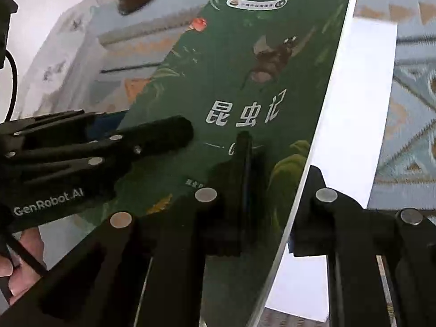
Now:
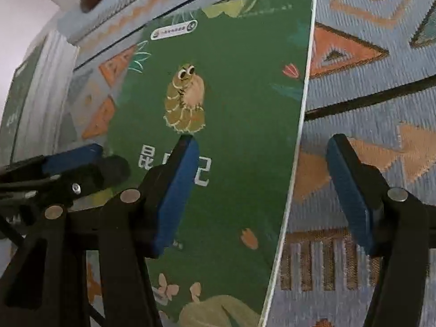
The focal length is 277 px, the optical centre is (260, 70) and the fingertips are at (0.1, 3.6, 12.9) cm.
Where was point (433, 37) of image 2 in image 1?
[389, 180]
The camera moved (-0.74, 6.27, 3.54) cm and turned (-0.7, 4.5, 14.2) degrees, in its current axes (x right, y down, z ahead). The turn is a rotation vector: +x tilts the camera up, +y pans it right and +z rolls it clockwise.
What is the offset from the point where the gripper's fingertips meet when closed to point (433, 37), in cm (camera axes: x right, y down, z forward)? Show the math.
In image 1: (389, 180)
Lens distortion: too large to triangulate
Depth by eye ≈ 12.1 cm
Right of the camera ≈ 8.9 cm
Down from the camera ≈ -1.7 cm
From the fingertips = (right, down, depth) - fingertips = (8.9, -1.7, 12.1) - (0.1, 3.6, 12.9) = (8.8, -5.3, -0.8) cm
Between the fingers? no
